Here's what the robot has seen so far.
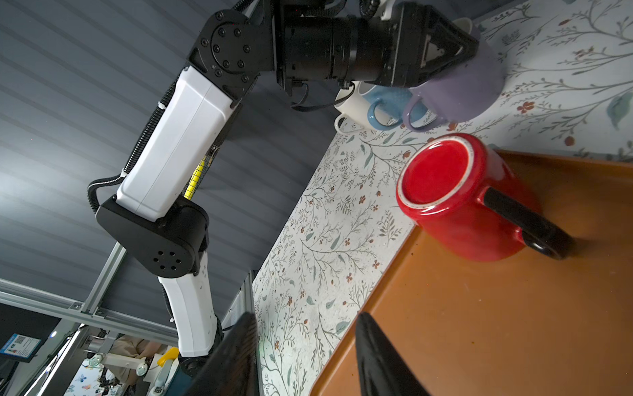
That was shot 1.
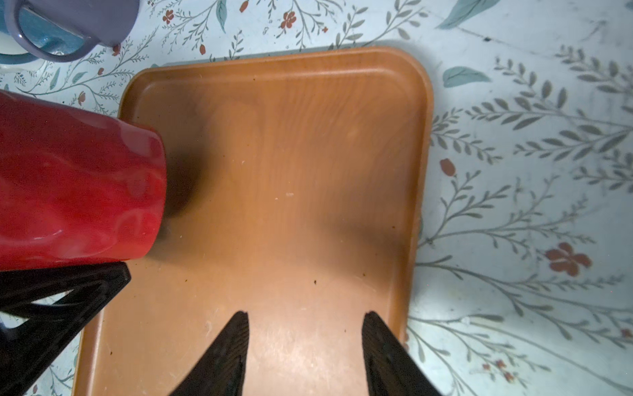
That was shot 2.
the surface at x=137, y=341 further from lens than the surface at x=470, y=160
Yes.
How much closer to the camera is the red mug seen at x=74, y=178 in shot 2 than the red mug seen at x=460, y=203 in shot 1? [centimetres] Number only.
6.7
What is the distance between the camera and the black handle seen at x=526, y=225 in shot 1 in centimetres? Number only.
16.0
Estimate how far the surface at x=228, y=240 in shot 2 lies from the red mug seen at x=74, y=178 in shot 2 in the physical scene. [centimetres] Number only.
9.2
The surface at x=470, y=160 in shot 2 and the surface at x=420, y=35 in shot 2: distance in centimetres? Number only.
7.6
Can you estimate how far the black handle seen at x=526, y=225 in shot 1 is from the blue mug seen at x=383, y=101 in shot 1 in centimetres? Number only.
26.2
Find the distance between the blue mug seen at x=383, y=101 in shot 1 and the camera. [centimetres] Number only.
36.4
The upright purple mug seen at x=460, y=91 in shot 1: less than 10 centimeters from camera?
No.
